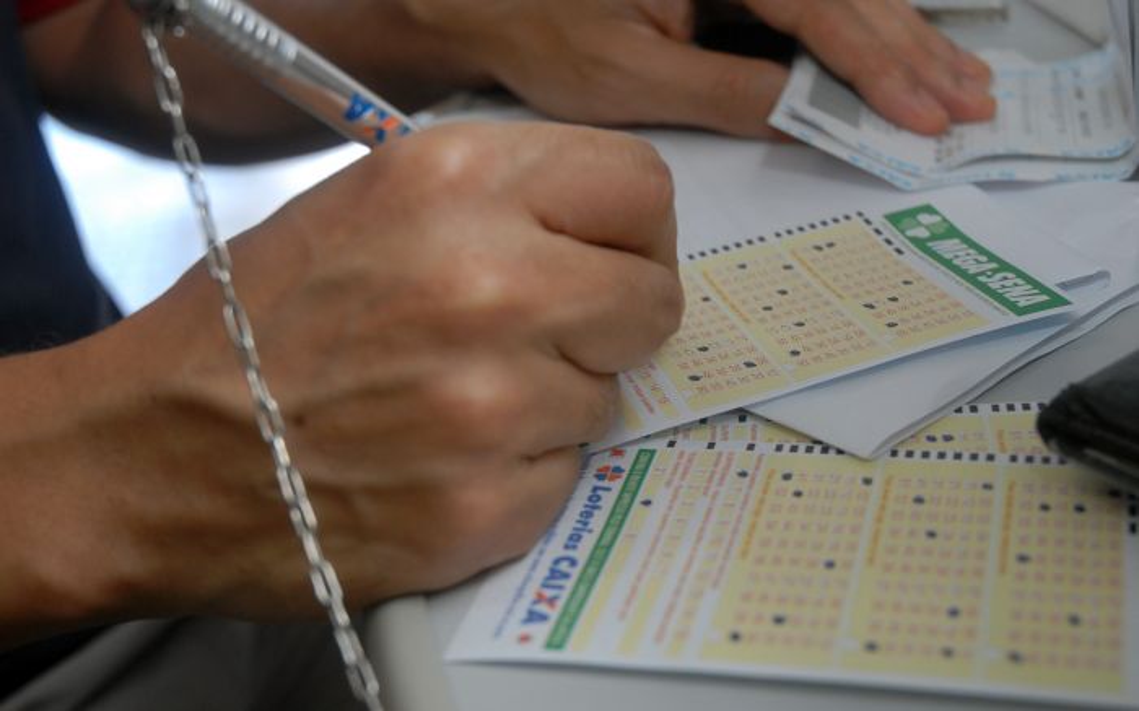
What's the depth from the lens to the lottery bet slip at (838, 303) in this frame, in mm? It's 388 mm away.
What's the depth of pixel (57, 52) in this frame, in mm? It's 569 mm away.
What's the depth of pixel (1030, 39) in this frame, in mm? It's 496 mm away.
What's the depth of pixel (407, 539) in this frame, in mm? It's 329 mm away.
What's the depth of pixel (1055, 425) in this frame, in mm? It's 322 mm away.
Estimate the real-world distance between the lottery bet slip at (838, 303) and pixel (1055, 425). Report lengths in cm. About 7.6 cm.
